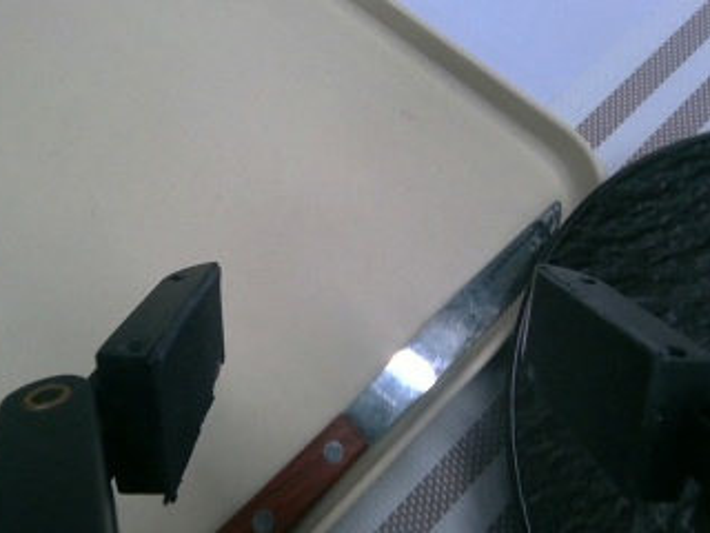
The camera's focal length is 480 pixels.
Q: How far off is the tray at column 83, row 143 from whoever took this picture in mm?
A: 187
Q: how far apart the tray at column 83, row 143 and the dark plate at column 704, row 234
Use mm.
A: 227
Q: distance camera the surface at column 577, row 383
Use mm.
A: 88
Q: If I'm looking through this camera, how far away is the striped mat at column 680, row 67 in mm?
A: 206
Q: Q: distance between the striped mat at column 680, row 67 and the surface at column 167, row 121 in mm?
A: 213
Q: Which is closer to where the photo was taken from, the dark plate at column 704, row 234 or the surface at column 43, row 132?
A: dark plate at column 704, row 234
